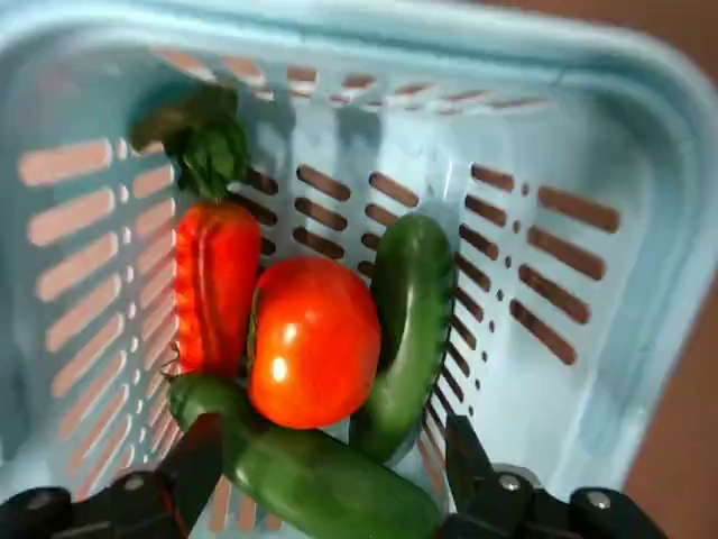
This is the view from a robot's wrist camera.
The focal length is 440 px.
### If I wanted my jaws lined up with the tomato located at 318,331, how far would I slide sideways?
Left: 1.1 cm.

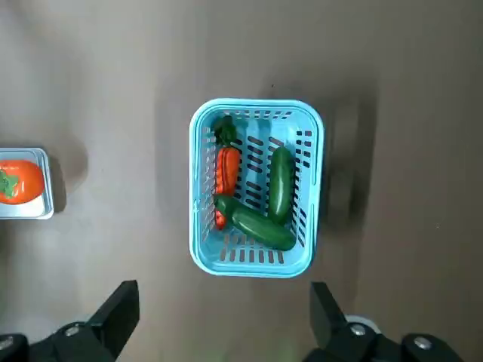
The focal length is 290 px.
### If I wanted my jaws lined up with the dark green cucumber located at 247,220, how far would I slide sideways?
Right: 1.6 cm.

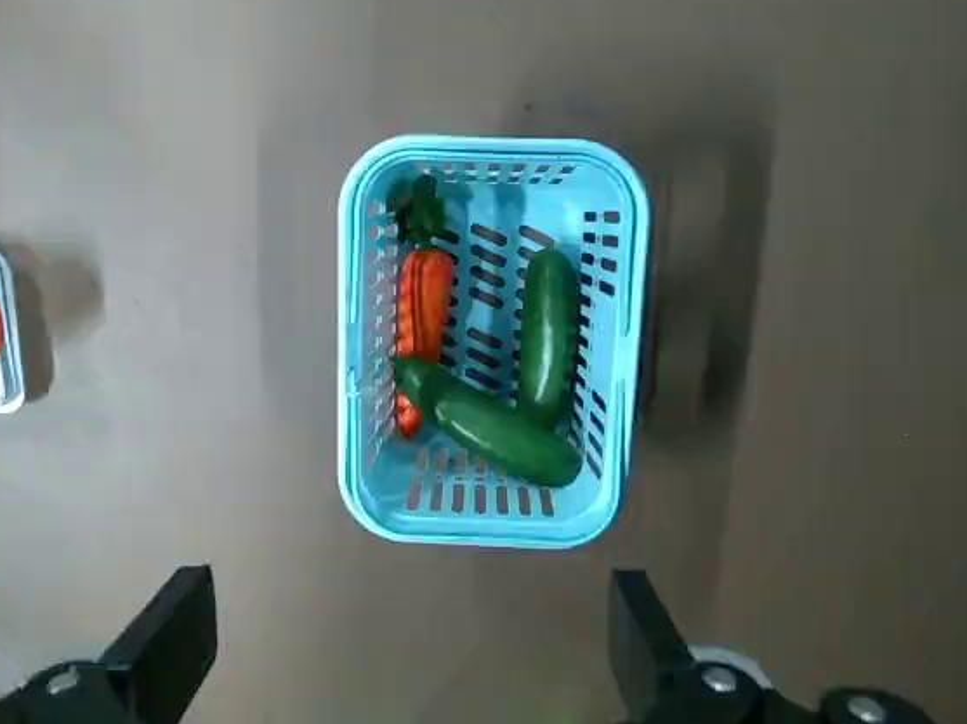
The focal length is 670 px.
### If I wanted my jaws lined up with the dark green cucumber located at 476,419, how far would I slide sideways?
Right: 2.5 cm.

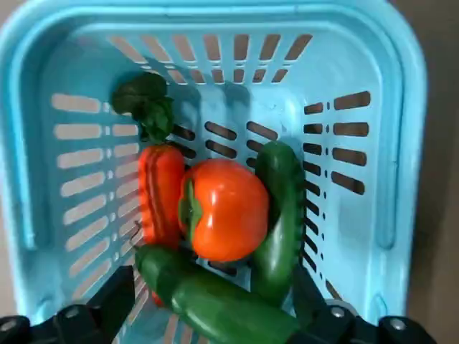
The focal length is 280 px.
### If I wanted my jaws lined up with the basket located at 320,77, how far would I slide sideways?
Right: 7.4 cm.

